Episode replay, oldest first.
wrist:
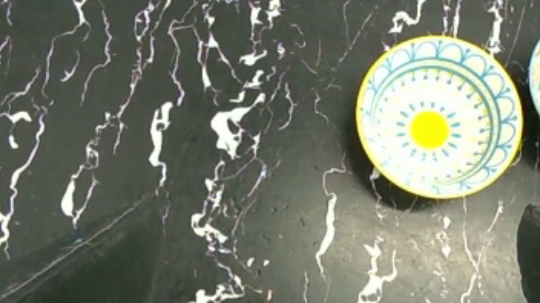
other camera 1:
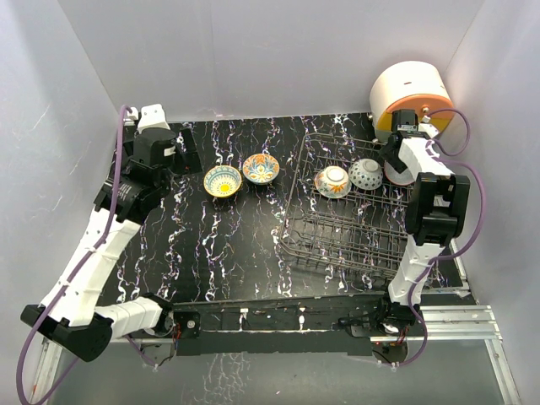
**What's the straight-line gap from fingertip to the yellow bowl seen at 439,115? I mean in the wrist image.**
~34.3 cm

